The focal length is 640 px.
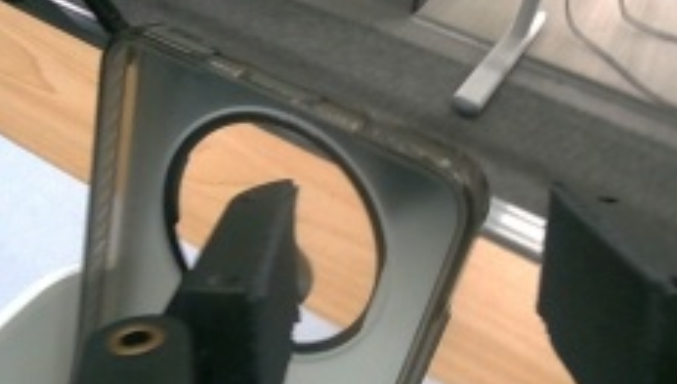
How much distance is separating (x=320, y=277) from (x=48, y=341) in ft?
0.541

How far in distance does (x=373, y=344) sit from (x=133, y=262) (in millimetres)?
61

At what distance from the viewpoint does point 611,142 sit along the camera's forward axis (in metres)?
1.426

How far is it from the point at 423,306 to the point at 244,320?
2.21 inches

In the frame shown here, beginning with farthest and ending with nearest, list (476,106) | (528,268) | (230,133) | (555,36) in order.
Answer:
(555,36) → (476,106) → (230,133) → (528,268)

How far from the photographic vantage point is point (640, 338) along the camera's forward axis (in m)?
0.072

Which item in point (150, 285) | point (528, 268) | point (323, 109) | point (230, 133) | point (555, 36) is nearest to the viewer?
point (323, 109)

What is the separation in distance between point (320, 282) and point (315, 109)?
0.201 metres

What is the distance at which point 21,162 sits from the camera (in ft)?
1.015

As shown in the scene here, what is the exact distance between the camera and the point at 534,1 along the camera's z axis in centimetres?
153.0

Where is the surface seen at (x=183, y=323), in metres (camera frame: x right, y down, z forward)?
(-0.017, 0.015, 0.070)

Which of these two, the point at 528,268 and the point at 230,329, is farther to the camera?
the point at 528,268

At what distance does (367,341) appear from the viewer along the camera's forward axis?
12.9 cm

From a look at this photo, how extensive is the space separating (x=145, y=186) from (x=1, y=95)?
0.280 metres

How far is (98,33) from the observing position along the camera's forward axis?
4.826ft

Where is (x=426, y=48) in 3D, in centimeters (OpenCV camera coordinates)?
(22.0, -35.6, 158.3)

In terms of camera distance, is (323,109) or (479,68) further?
(479,68)

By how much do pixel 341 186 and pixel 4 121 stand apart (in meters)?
0.189

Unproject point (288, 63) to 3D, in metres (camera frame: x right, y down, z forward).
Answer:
(-0.113, -0.295, 1.474)

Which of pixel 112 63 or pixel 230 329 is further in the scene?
pixel 112 63

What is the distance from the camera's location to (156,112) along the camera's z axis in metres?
0.133

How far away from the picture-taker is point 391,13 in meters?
1.674

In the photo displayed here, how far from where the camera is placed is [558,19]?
1763 mm
